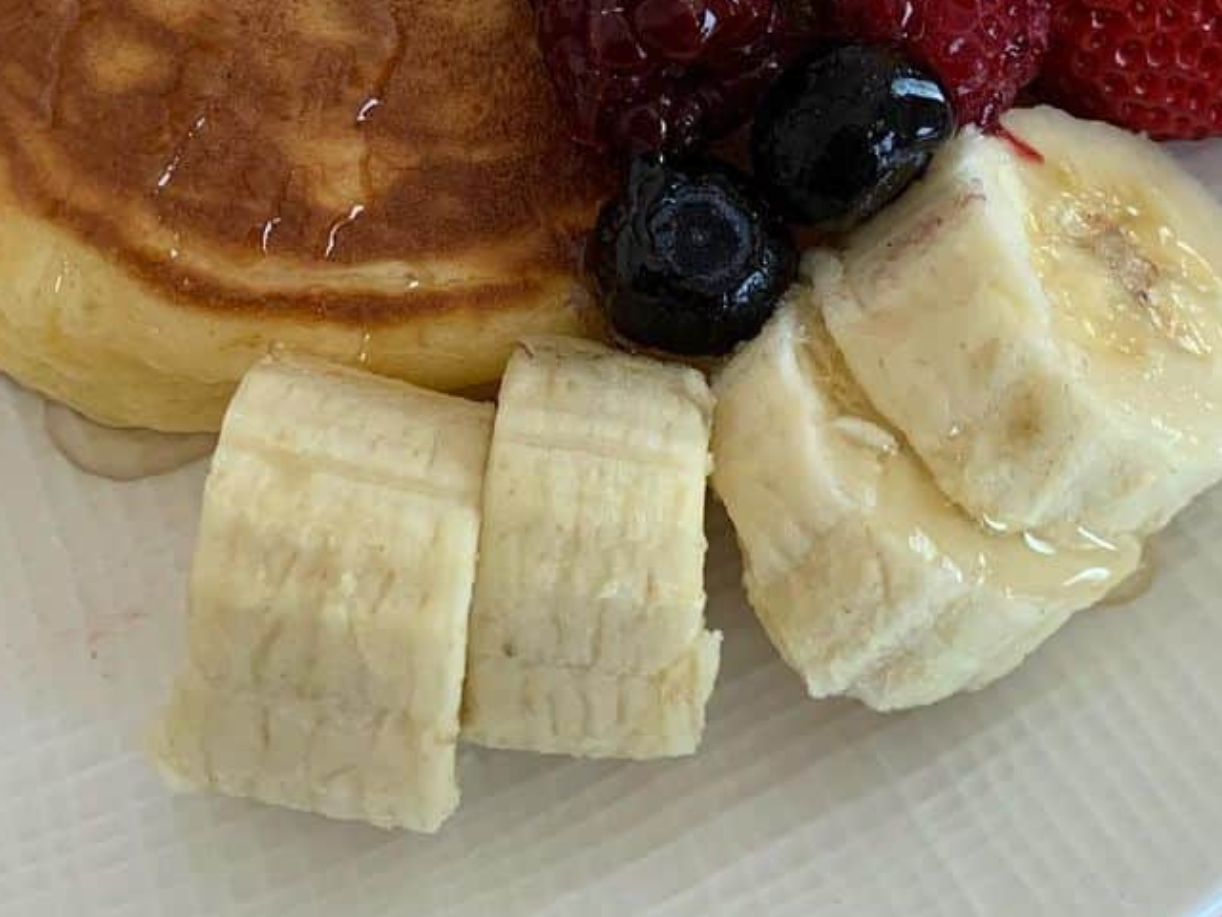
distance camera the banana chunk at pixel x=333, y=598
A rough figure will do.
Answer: 20 cm
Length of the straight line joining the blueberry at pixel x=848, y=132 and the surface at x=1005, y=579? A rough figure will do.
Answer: 3 cm
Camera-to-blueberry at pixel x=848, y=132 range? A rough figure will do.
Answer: 21 cm
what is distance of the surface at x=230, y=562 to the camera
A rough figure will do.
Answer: 20 cm
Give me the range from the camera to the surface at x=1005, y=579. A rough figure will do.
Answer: 21 cm
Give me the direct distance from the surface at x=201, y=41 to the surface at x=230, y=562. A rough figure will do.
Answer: 5 cm
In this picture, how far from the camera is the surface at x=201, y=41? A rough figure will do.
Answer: 23 cm
